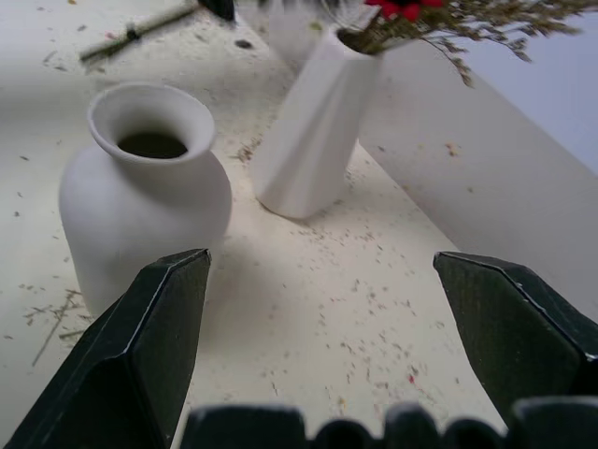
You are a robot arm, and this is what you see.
Prompt: How far into the scene is the squat vase at (145, 201), counting from the camera? I need it in cm.
Response: approximately 13.9 cm

Prompt: How far into the scene is pixel (162, 139), counting from the camera? I need it in cm.
Response: approximately 16.2 cm

Prompt: How far into the scene is pixel (219, 279), counting from the camera? I need it in cm.
Response: approximately 26.2 cm

Prompt: How far into the scene is pixel (86, 34), counting from the camera? I need it in cm.
Response: approximately 36.8 cm

Prompt: How far into the scene is pixel (398, 213), counting from the camera? I need it in cm.
Response: approximately 36.9 cm

Prompt: How far into the scene is pixel (314, 103), counting from the camera? I need it in cm.
Response: approximately 24.2 cm

